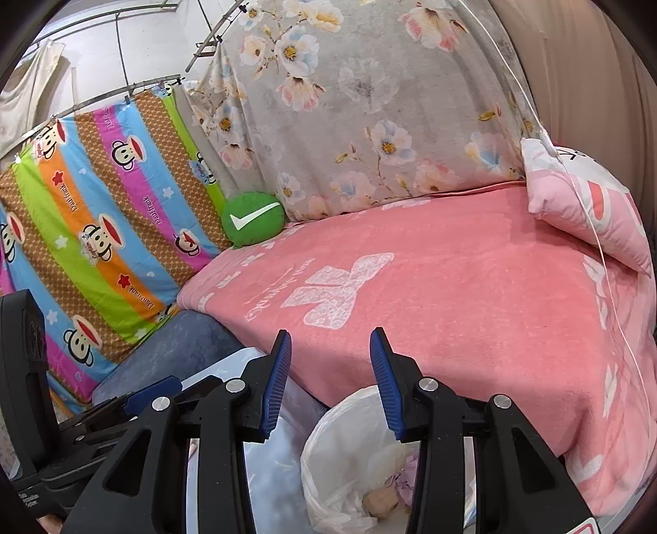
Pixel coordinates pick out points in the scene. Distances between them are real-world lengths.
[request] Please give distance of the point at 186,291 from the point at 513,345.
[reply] 1.249 m
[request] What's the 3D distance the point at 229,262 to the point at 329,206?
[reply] 0.560 m
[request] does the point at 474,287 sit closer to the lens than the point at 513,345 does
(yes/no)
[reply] No
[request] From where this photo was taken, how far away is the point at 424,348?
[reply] 0.352 m
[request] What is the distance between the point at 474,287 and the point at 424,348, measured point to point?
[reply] 0.158 m
